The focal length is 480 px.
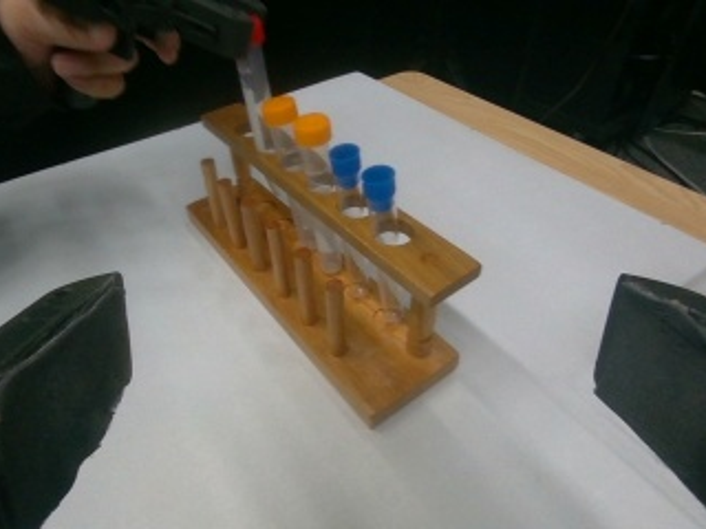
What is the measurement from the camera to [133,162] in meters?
0.472

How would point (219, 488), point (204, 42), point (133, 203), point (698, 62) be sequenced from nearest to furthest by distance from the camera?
1. point (219, 488)
2. point (204, 42)
3. point (133, 203)
4. point (698, 62)

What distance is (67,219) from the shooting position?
15.83 inches

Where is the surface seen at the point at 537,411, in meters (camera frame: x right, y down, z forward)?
(0.102, 0.082, 0.276)

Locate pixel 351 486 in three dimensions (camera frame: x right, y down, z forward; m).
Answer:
(-0.001, 0.112, 0.242)

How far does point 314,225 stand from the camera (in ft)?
1.002

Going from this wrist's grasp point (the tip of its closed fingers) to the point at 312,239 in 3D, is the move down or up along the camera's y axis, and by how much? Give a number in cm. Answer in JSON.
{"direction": "up", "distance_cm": 2.5}

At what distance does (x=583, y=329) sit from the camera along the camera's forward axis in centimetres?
31.9

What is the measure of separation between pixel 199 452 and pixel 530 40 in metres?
1.536

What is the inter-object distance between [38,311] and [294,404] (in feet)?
0.723

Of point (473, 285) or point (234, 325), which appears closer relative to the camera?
point (234, 325)

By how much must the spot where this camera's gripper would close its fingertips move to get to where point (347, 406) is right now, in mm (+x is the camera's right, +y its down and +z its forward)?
(-3, 75, 162)

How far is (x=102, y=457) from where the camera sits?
9.75 inches

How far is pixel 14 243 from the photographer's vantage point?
378 millimetres

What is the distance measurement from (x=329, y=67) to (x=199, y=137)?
107.7 cm

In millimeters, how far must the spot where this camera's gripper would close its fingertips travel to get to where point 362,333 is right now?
187

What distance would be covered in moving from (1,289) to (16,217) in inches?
3.81

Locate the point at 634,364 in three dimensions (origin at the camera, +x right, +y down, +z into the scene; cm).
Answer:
(4.6, 1.7, 8.3)

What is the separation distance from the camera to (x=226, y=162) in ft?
1.559

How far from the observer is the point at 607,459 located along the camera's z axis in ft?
0.842

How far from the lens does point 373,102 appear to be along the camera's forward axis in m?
0.566

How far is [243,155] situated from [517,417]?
0.778 ft

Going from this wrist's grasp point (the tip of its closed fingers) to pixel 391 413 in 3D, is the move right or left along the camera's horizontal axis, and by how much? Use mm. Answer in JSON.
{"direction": "right", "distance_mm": 22}

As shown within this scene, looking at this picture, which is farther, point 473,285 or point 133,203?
point 133,203

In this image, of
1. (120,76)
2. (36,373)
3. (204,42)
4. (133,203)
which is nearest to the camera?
(36,373)

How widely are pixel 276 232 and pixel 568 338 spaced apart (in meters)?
0.195

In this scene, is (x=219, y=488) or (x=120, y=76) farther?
(x=120, y=76)
